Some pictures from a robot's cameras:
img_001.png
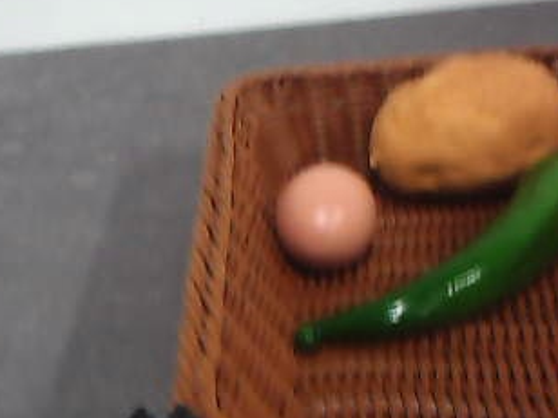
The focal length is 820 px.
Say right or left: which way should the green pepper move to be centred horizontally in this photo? left
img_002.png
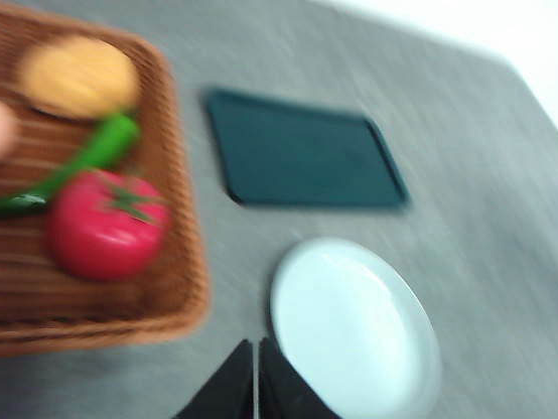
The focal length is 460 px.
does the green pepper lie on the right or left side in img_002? left
